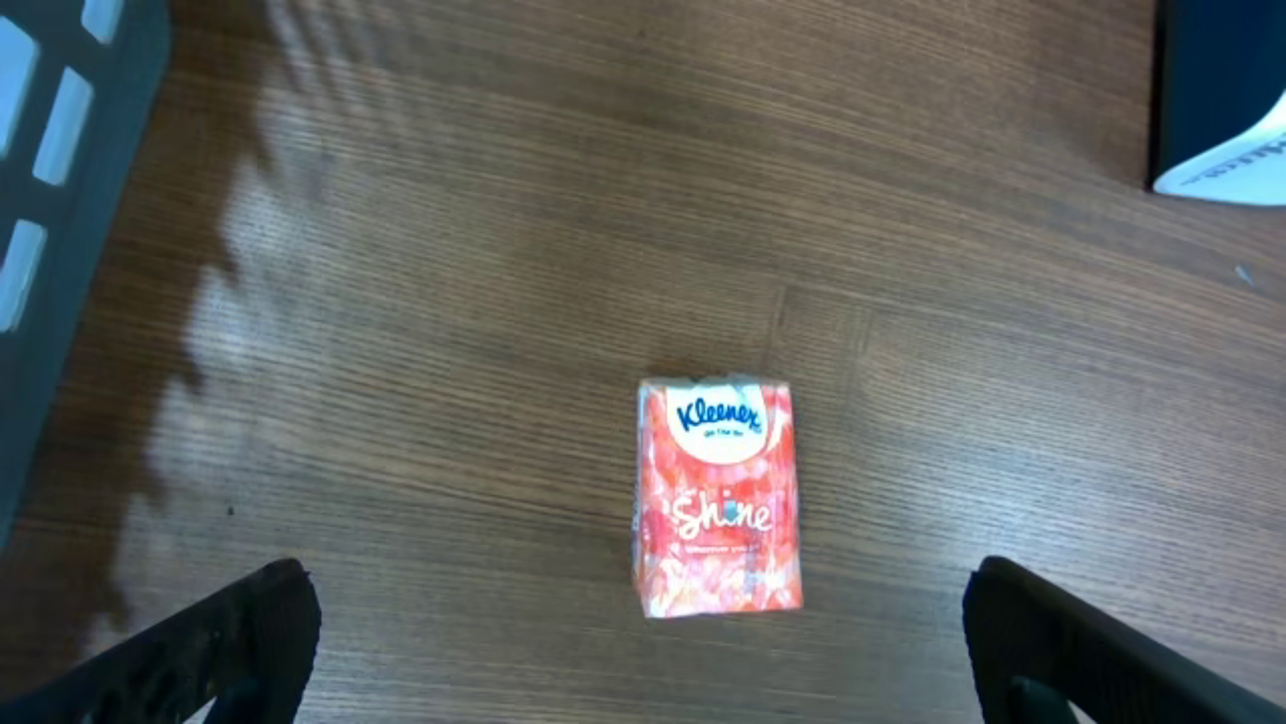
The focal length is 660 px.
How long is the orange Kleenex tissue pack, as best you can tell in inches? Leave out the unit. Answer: 2.9
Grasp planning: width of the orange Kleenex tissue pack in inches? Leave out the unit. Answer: 2.0
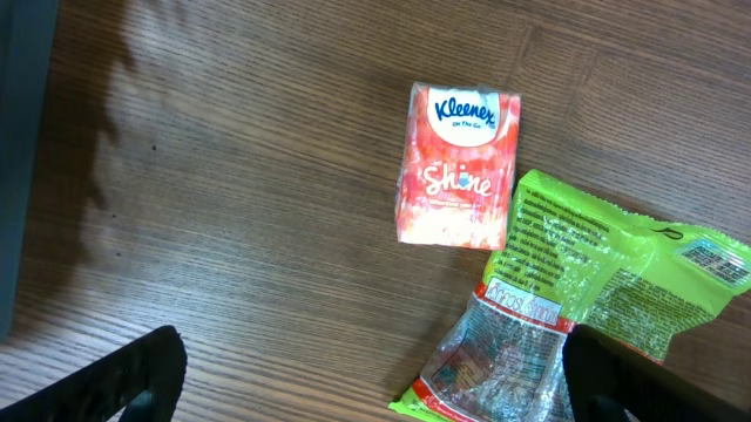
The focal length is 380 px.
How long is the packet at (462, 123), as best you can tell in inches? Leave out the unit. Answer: 2.9
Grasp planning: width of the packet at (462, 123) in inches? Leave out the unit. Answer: 2.0
